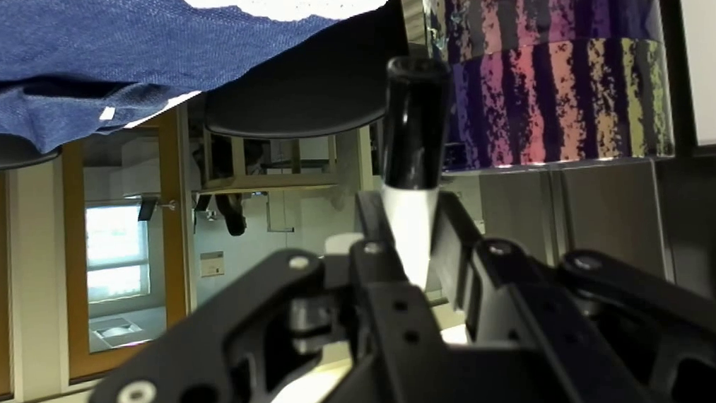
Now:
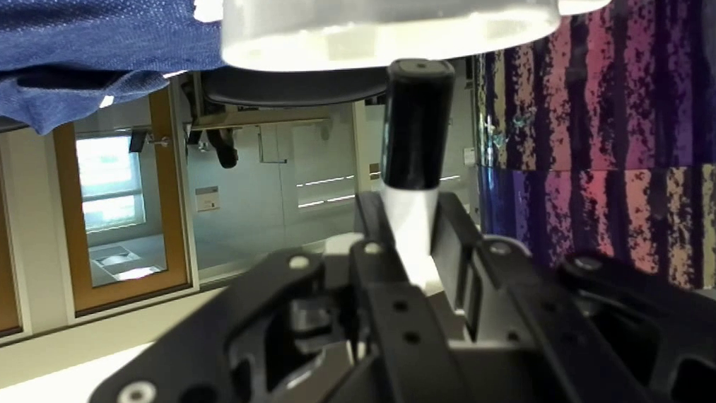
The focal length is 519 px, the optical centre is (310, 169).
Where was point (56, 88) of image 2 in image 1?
[59, 97]
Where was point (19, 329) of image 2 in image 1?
[10, 396]
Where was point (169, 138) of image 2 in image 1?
[177, 201]
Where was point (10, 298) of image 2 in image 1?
[5, 363]
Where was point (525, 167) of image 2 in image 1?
[463, 59]
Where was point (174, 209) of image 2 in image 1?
[178, 273]
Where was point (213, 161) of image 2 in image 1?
[221, 231]
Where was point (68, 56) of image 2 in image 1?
[72, 59]
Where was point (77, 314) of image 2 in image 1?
[71, 381]
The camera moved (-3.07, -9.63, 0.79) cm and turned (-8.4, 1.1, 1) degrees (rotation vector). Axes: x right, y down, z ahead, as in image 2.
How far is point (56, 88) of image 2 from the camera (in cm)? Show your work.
In image 1: (59, 97)
Lens distortion: small
Without the rotation = (59, 97) rotated by (8.4, -1.1, -1) degrees = (36, 21)
Disparity in y = 21 - 88 = -67 px
Pixels from centre = 21 - 169 = -148 px
Depth = (focal length × move down - pixels from centre × move ahead) / disparity = (519 × (-9.63) - (-148) × 0.79) / (-67) = (-4997.97 - (-116.92)) / (-67) = -4881.05 / (-67) = 72.9 cm
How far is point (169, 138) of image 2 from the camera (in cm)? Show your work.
In image 1: (177, 201)
Lens distortion: small
Without the rotation = (177, 201) rotated by (8.4, -1.1, -1) degrees = (166, 127)
Disparity in y = 127 - 138 = -11 px
Pixels from centre = 127 - 169 = -42 px
Depth = (focal length × move down - pixels from centre × move ahead) / disparity = (519 × (-9.63) - (-42) × 0.79) / (-11) = (-4997.97 - (-33.18)) / (-11) = -4964.79 / (-11) = 451.3 cm
